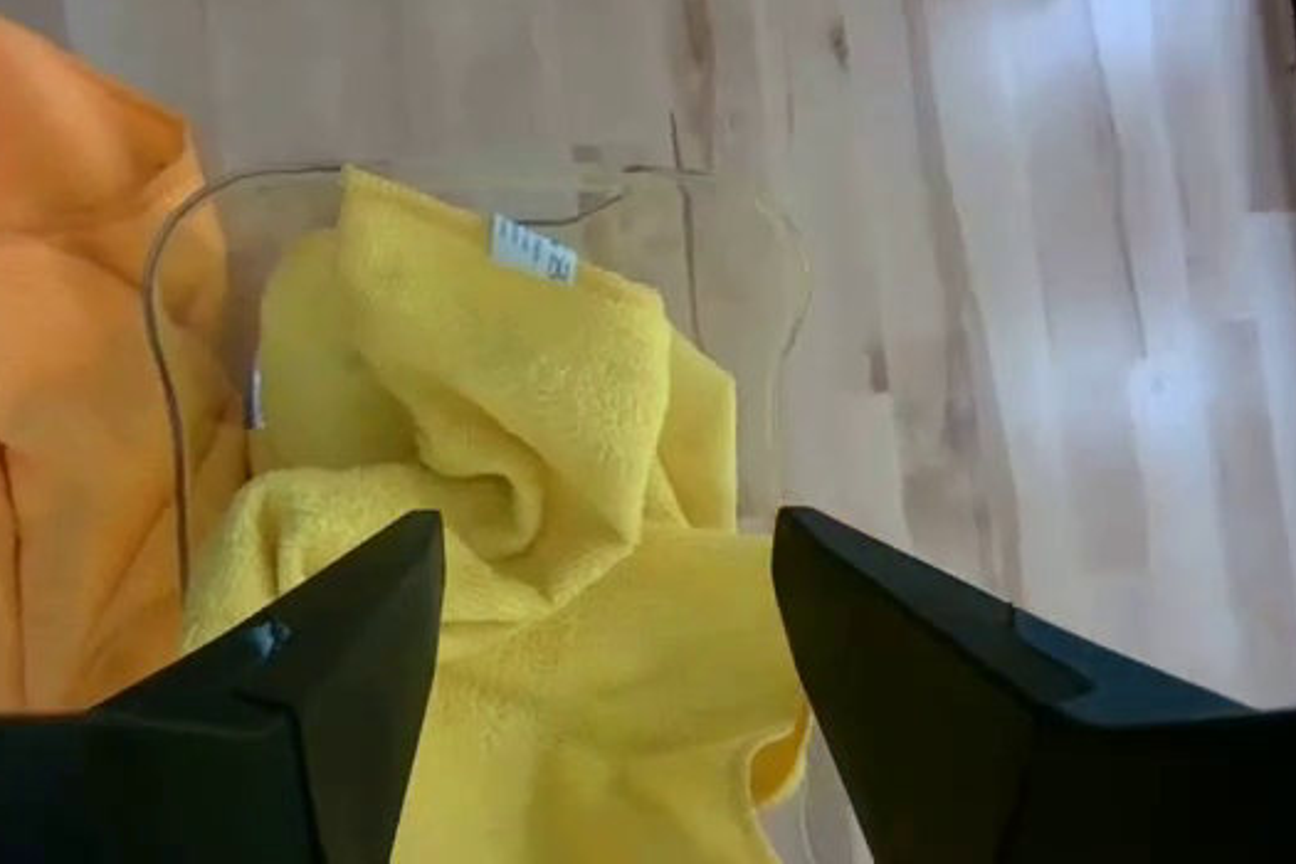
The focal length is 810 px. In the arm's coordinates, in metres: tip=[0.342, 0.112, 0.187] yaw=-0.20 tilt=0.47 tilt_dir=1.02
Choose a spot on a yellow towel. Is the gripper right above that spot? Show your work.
Yellow towel: pixel (494, 396)
Going straight down, the gripper lands at: (530, 518)
Error right in the picture ≈ -0.010 m
Error up in the picture ≈ 0.030 m
Picture right, in the arm's axes = (cos(yaw), sin(yaw)) = (cos(-0.20), sin(-0.20)) = (0.980, -0.199)
Picture up, in the arm's axes = (-sin(yaw), cos(yaw)) = (0.199, 0.980)
Move = error right × picture right + error up × picture up = -0.010 × (0.980, -0.199) + 0.030 × (0.199, 0.980) = (-0.004, 0.031) m
Target = tip + move = (0.342, 0.112) + (-0.004, 0.031) = (0.338, 0.143) m
Distance to move = √((-0.004)² + 0.031²) = 0.031 m
Lined up (within 0.02 m)? 0.031 ≥ 0.02, so no
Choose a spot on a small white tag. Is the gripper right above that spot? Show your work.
Small white tag: pixel (527, 250)
Going straight down, the gripper lands at: (530, 518)
Error right in the picture ≈ -0.003 m
Error up in the picture ≈ 0.068 m
Picture right, in the arm's axes = (cos(yaw), sin(yaw)) = (cos(-0.20), sin(-0.20)) = (0.980, -0.199)
Picture up, in the arm's axes = (-sin(yaw), cos(yaw)) = (0.199, 0.980)
Move = error right × picture right + error up × picture up = -0.003 × (0.980, -0.199) + 0.068 × (0.199, 0.980) = (0.011, 0.067) m
Target = tip + move = (0.342, 0.112) + (0.011, 0.067) = (0.353, 0.179) m
Distance to move = √(0.011² + 0.067²) = 0.068 m
Lined up (within 0.02 m)? 0.068 ≥ 0.02, so no
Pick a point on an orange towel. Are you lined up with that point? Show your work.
Orange towel: pixel (1, 608)
Going straight down, the gripper lands at: (530, 518)
Error right in the picture ≈ -0.154 m
Error up in the picture ≈ -0.031 m
Picture right, in the arm's axes = (cos(yaw), sin(yaw)) = (cos(-0.20), sin(-0.20)) = (0.980, -0.199)
Picture up, in the arm's axes = (-sin(yaw), cos(yaw)) = (0.199, 0.980)
Move = error right × picture right + error up × picture up = -0.154 × (0.980, -0.199) + (-0.031) × (0.199, 0.980) = (-0.157, 0.000) m
Target = tip + move = (0.342, 0.112) + (-0.157, 0.000) = (0.185, 0.112) m
Distance to move = √((-0.157)² + 0.000²) = 0.157 m
Lined up (within 0.02 m)? 0.157 ≥ 0.02, so no
